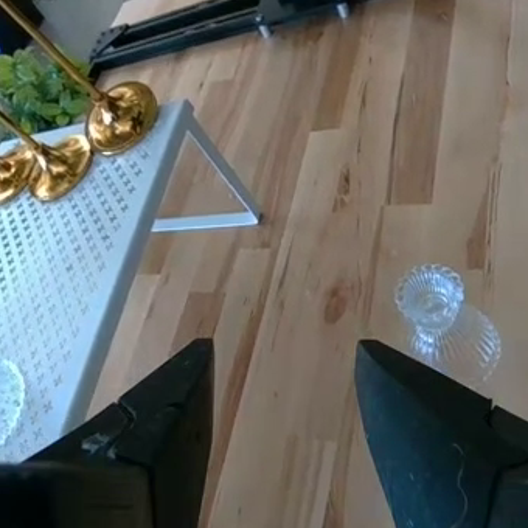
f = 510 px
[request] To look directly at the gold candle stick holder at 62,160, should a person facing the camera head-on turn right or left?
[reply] Right
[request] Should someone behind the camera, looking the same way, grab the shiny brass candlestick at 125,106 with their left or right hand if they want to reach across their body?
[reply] Right
